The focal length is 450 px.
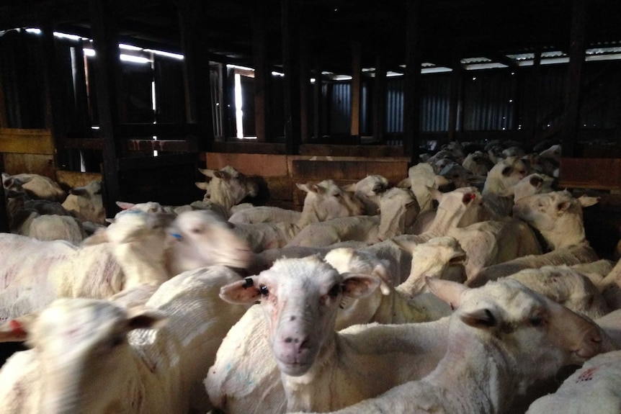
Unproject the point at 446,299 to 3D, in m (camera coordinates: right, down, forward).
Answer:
(0.75, 0.52, 2.49)

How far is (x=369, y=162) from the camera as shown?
6383mm

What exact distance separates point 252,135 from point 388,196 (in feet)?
45.8

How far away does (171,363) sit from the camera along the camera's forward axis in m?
2.26

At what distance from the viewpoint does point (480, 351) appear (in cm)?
194

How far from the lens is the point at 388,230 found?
17.1ft

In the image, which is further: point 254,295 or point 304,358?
point 254,295

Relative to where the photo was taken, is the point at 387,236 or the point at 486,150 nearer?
the point at 387,236

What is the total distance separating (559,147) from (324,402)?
410 inches

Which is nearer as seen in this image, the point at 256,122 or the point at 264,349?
the point at 264,349

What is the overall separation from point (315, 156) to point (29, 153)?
19.2ft

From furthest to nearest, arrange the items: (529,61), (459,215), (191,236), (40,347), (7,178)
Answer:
(529,61) → (7,178) → (459,215) → (191,236) → (40,347)

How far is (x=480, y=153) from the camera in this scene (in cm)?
966

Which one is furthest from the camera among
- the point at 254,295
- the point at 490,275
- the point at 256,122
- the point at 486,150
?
the point at 486,150

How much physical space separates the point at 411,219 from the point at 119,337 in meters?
4.21

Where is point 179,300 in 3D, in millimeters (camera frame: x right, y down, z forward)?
(-741, 531, 2543)

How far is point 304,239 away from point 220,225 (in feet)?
6.33

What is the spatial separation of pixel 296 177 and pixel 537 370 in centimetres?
516

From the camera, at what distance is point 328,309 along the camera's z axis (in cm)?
199

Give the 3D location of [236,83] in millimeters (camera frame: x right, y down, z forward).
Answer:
(-2892, -4824, 17578)

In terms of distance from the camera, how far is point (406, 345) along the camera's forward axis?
2385 millimetres

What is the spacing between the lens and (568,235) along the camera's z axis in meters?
4.98

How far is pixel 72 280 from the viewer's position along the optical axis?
337cm
